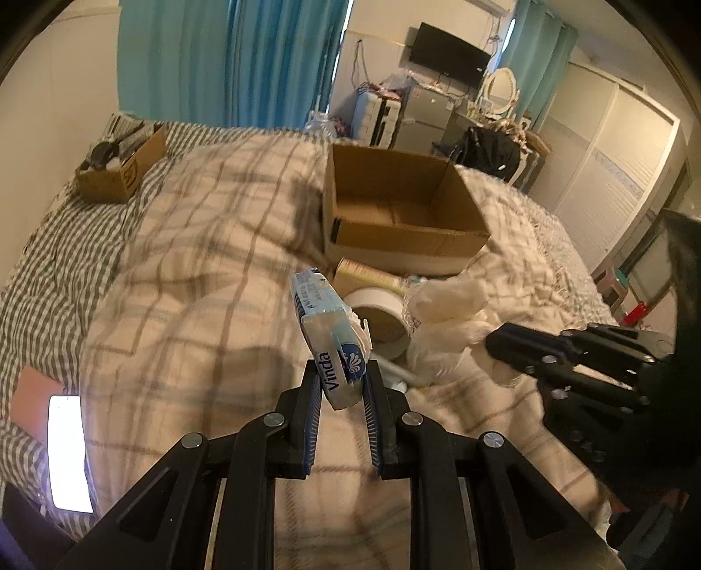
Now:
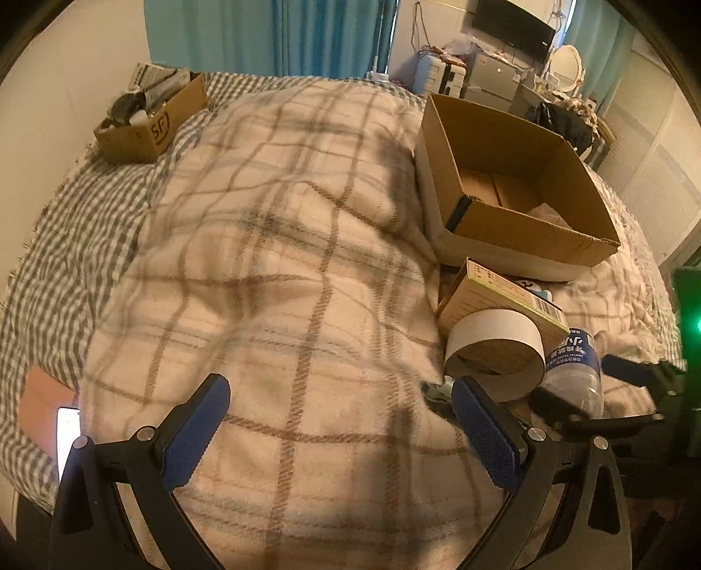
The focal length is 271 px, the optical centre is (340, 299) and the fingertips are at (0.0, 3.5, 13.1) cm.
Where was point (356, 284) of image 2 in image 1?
[266, 279]
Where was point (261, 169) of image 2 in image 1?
[208, 211]
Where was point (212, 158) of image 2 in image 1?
[174, 203]
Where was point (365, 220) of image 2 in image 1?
[274, 241]
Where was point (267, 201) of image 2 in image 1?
[211, 231]
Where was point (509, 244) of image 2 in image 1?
[376, 247]
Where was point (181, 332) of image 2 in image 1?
[157, 311]
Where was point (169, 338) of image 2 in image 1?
[149, 315]
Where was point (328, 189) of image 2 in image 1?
[250, 223]
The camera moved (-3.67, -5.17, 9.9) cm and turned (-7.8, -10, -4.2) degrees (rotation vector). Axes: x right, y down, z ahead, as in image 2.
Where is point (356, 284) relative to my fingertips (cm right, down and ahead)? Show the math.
Same point in image 1: (266, 279)
Lens distortion: small
Without the rotation = (266, 279) rotated by (7.8, 10, 4.2) degrees = (317, 239)
Parallax in y = 239 - 284 = -45 px
Pixels from centre = 239 - 299 = -60 px
Depth = (focal length * move down - pixels from centre * move ahead) / parallax = (271 * (-5.17) - (-60) * 9.9) / (-45) = (-1401.07 - (-594)) / (-45) = -807.07 / (-45) = 17.9 cm
Right of the camera = (x - centre x) * depth / focal length = (356 - 340) * 17.9 / 271 = 1.1 cm
Down from the camera = (y - centre y) * depth / focal length = (284 - 299) * 17.9 / 271 = -1.0 cm
Offset = (right, down, depth) - fingertips = (1.1, -1.0, 17.9) - (0.0, 3.5, 13.1) = (1.1, -4.5, 4.8) cm
Between the fingers? no
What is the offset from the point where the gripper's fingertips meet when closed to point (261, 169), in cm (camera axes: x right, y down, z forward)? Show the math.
Same point in image 1: (208, 211)
Lens distortion: too large to triangulate
Depth by eye ~ 21.2 cm
Right of the camera ~ -6.9 cm
Down from the camera ~ -11.5 cm
Offset = (right, down, depth) - fingertips = (-6.9, -11.5, 21.2) - (0.0, 3.5, 13.1) = (-6.9, -15.0, 8.1) cm
Between the fingers? no
